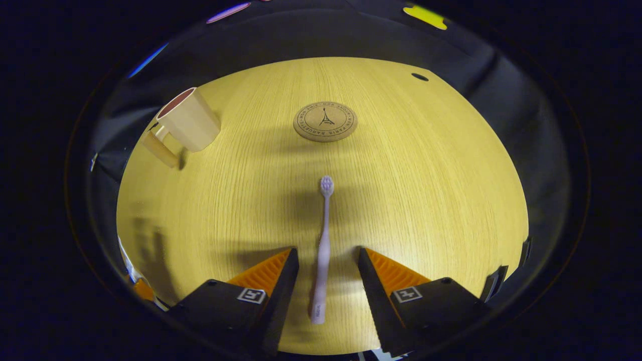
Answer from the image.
What depth does the camera see the toothbrush at <323, 240> at?
14.7 cm
which one closer to camera, the coaster at <324, 121> or the desktop at <427, 190>?
the desktop
How far does the camera sit from the surface at <346, 118>?
22.0 cm
